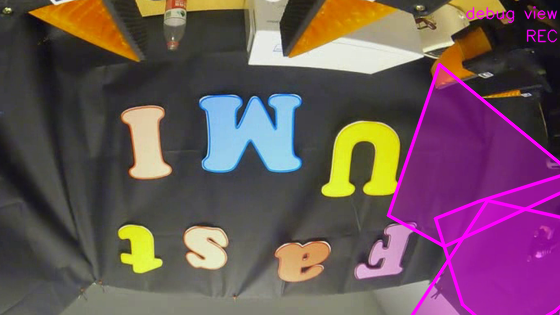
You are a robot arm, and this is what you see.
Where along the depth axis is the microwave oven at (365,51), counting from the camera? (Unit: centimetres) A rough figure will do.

56 cm

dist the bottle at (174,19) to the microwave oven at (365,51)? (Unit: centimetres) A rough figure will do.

48 cm

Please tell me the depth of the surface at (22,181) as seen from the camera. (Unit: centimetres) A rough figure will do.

53 cm

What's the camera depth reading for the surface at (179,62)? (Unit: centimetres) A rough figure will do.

77 cm

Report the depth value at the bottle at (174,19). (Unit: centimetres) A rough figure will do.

55 cm

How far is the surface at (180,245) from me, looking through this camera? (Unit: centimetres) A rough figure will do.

93 cm

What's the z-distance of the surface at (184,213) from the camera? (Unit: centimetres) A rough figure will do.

90 cm

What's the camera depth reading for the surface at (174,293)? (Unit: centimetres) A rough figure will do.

100 cm

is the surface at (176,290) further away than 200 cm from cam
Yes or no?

No

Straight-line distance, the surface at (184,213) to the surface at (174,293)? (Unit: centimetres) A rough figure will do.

51 cm

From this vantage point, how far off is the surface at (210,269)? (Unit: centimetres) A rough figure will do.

97 cm

